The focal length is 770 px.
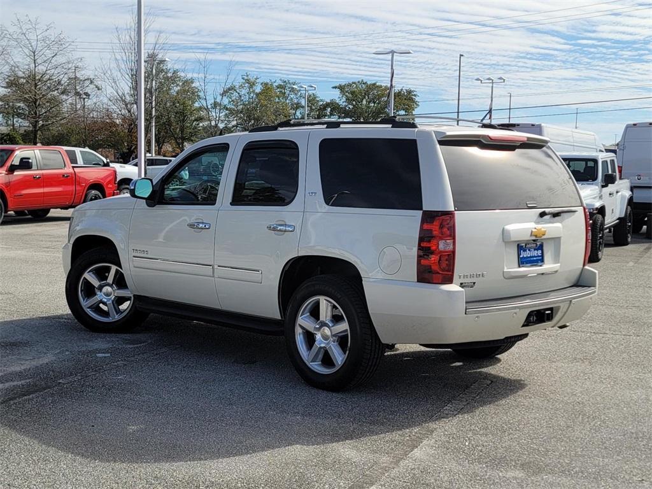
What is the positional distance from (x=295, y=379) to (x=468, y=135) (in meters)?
2.22

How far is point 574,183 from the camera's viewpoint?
20.0 ft

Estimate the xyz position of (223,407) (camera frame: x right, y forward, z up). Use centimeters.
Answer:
(-68, 518, -109)

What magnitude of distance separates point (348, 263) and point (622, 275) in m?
7.81

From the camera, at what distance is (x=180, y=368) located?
6133mm

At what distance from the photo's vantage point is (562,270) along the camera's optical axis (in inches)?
225

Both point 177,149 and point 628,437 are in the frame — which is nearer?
point 628,437

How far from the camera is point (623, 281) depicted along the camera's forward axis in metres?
11.3

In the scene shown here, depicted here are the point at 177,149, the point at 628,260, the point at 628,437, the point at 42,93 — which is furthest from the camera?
the point at 177,149

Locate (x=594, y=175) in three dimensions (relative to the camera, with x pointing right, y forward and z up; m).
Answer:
(5.03, 14.47, 1.29)

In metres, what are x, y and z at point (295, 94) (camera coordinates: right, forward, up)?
(-2.59, 66.06, 12.82)

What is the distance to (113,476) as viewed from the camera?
403 centimetres

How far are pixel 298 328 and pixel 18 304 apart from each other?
439cm

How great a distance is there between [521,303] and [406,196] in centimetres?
108

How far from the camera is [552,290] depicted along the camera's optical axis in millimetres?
5695

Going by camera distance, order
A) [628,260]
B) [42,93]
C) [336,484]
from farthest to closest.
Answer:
1. [42,93]
2. [628,260]
3. [336,484]

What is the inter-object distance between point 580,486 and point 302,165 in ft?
9.87

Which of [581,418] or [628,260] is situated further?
[628,260]

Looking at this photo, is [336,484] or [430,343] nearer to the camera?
[336,484]

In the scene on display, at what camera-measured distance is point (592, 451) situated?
4414mm

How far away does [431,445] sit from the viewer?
4.51 metres

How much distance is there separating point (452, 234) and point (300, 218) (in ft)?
4.05

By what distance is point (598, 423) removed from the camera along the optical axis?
4918 millimetres
